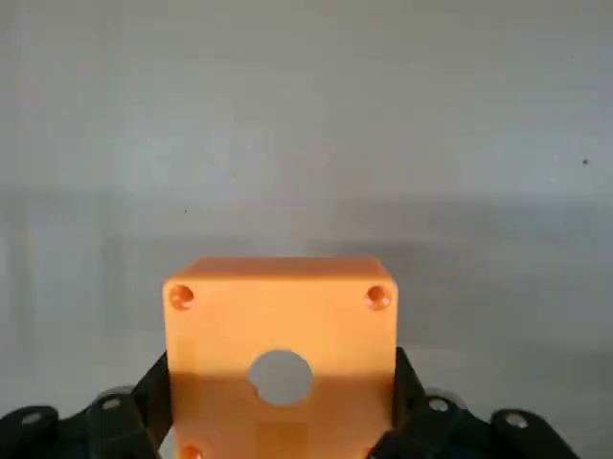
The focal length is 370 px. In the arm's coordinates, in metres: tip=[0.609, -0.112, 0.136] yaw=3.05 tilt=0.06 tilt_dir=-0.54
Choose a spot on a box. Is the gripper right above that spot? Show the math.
Box: at (282, 329)
Going straight down, the gripper lands at: (288, 355)
Error right in the picture ≈ 0.002 m
Error up in the picture ≈ 0.023 m
Picture right, in the arm's axes = (cos(yaw), sin(yaw)) = (cos(3.05), sin(3.05)) = (-0.996, 0.091)
Picture up, in the arm's axes = (-sin(yaw), cos(yaw)) = (-0.091, -0.996)
Move = error right × picture right + error up × picture up = 0.002 × (-0.996, 0.091) + 0.023 × (-0.091, -0.996) = (-0.004, -0.023) m
Goal = tip + move = (0.609, -0.112) + (-0.004, -0.023) = (0.605, -0.135) m
Length of the move = √((-0.004)² + (-0.023)²) = 0.023 m
Lined up (within 0.02 m)? 0.023 ≥ 0.02, so no
